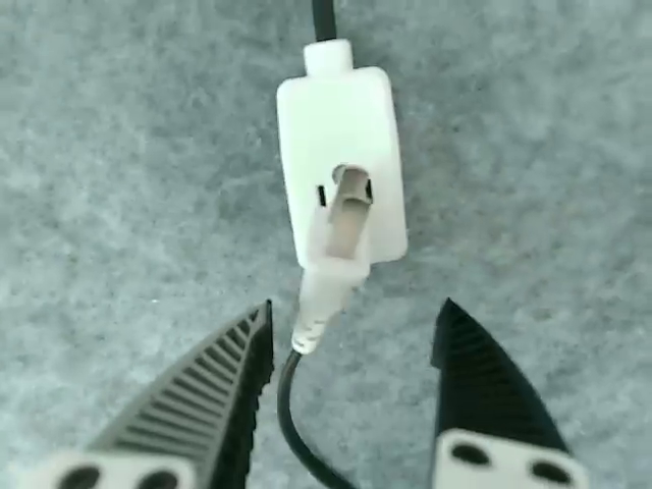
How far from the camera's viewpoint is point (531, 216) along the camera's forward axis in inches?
5.05

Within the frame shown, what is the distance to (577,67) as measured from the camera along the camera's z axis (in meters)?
0.11

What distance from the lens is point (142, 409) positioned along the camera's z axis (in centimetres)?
8.7

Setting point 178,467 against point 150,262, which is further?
point 150,262

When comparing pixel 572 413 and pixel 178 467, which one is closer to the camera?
pixel 178 467

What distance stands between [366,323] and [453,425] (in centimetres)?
6.3

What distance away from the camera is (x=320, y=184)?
11.2 centimetres

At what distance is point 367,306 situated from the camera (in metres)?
0.14

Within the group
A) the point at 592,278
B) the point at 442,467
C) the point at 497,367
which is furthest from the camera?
the point at 592,278

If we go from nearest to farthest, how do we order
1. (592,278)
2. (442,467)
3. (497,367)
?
(442,467), (497,367), (592,278)

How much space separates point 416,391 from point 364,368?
0.77 inches

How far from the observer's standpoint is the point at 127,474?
0.07 m

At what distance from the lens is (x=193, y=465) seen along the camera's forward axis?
7.4 centimetres

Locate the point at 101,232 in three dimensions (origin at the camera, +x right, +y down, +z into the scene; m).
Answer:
(-0.062, -0.002, 0.134)

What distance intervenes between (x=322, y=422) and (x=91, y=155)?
0.364 ft

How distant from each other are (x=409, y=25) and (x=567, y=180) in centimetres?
5.9

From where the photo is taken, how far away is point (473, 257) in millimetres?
133

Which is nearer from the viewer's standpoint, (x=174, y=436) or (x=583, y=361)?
(x=174, y=436)

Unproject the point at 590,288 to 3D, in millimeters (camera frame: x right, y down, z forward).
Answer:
(80, 14, 137)

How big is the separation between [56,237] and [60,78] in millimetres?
45

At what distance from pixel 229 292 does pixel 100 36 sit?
0.249ft

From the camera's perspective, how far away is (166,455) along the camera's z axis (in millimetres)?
76

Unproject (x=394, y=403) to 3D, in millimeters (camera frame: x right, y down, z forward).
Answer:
(26, 55, 156)
